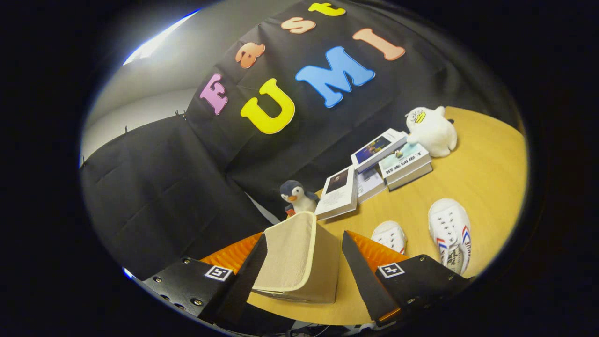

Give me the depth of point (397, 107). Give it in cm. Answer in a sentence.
The distance from the camera to point (397, 107) comes out to 62.4 cm.
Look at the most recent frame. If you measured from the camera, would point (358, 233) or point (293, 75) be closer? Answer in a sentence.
Comparing how far point (358, 233) and point (293, 75) are from the camera, the nearer is point (358, 233).
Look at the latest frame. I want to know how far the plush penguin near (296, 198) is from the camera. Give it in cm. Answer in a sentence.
The plush penguin near (296, 198) has a depth from the camera of 63.8 cm.
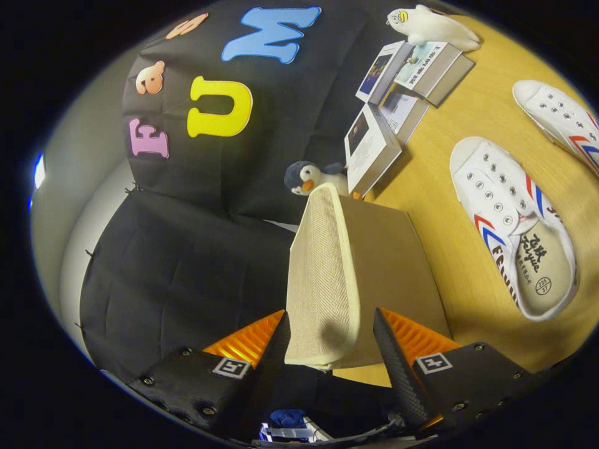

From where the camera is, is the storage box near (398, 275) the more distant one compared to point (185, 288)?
no
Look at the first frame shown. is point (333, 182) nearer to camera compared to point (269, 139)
yes
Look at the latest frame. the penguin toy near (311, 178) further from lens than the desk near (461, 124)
yes
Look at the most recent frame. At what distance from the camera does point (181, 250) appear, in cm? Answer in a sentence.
From the lens, point (181, 250) is about 95.2 cm away.
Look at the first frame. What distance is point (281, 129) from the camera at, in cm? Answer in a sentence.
Looking through the camera, point (281, 129) is about 88.3 cm away.
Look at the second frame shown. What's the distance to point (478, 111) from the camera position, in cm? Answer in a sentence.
The camera sees point (478, 111) at a depth of 15.9 cm.
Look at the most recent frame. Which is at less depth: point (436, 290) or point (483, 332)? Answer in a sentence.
Measured from the camera, the closer of point (436, 290) and point (483, 332) is point (483, 332).
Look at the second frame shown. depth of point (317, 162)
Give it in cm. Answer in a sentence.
Point (317, 162) appears at a camera distance of 86.3 cm.
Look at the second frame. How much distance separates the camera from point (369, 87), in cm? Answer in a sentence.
The z-distance from the camera to point (369, 87) is 36.8 cm.
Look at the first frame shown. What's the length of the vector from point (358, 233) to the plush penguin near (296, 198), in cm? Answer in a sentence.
In the real scene, point (358, 233) and the plush penguin near (296, 198) are separated by 31.4 cm, point to point.
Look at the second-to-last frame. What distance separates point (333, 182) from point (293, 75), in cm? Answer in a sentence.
The direct distance between point (333, 182) and point (293, 75) works out to 70.0 cm.
